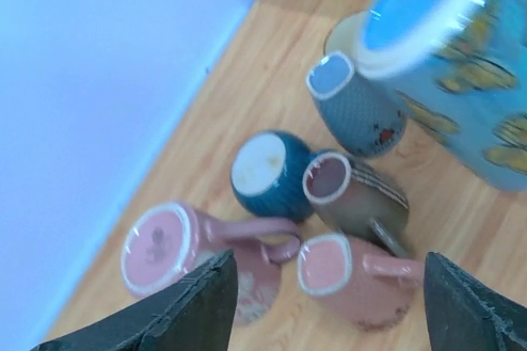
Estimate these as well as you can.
If a robot that mixes up left and right were told to grab the one on the right in this view, which of the pink dotted mug located at column 176, row 236 or the blue mug located at column 474, row 57 would it grab? the pink dotted mug
In the camera's view, should the gripper head right or left to get from the pink dotted mug located at column 176, row 236 to the blue mug located at column 474, row 57? right
